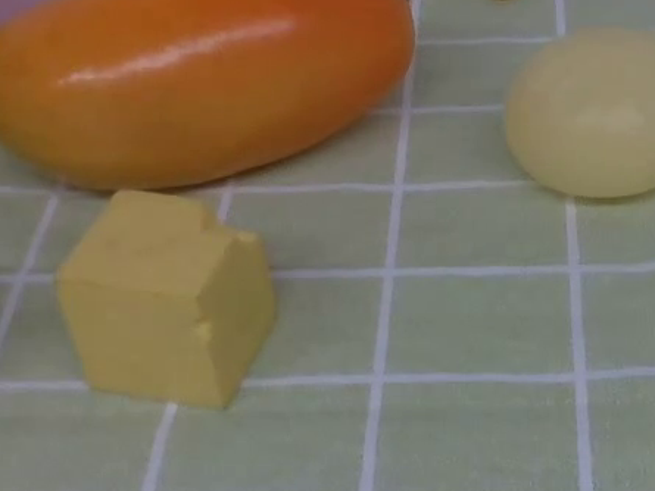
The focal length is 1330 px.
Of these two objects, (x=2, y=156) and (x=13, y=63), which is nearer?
(x=13, y=63)

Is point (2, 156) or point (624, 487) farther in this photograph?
point (2, 156)

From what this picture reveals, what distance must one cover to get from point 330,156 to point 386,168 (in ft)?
0.059

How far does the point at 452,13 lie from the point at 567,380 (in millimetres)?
181

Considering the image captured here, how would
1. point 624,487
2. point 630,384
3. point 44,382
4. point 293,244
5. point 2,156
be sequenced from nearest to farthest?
point 624,487
point 630,384
point 44,382
point 293,244
point 2,156

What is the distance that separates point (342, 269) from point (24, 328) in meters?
0.082

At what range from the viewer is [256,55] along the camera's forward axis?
14.40 inches

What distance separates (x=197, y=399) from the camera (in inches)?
12.50

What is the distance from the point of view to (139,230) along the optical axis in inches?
12.55

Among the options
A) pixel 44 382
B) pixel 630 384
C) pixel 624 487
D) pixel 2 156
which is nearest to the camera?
pixel 624 487

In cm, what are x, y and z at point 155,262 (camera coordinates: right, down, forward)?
(-3.9, 0.4, 30.8)

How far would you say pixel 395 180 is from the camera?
15.09 inches

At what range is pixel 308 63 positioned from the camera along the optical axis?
370 mm

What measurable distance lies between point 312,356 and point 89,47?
104 mm

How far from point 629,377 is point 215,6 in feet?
0.488

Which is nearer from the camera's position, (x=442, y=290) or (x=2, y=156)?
(x=442, y=290)

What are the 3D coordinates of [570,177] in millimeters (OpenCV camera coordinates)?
(65, -19, 356)

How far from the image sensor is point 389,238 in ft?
1.188

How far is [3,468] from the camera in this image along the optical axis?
31.2 cm

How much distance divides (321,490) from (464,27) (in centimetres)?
20.5

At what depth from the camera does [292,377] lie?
324 millimetres

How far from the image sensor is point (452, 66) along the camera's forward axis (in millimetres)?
429

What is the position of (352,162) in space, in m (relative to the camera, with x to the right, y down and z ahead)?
(0.007, -0.024, 0.394)
